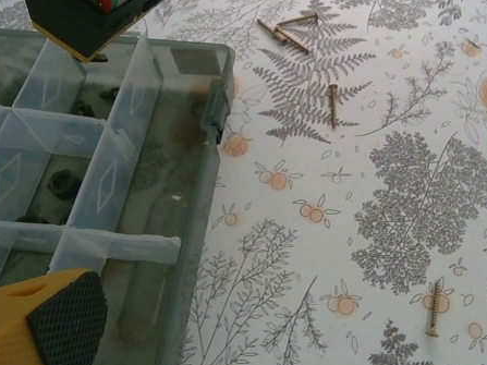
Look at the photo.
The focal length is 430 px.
### gripper cam: up or down to line up with the brass screw seen at (431,332)?
[A] down [B] up
[A] down

### Does the end effector need a leftward or rightward shift to align with the brass screw seen at (431,332)?
[A] left [B] right
[B] right

### How big is the gap between the gripper tips and the thin screw seen at (308,16)?
[A] 15.9 centimeters [B] 33.3 centimeters
[B] 33.3 centimeters

### Is the gripper going to be short of the brass screw seen at (431,332) even after moving 20 centimeters in the direction it points?
[A] No [B] Yes
[A] No

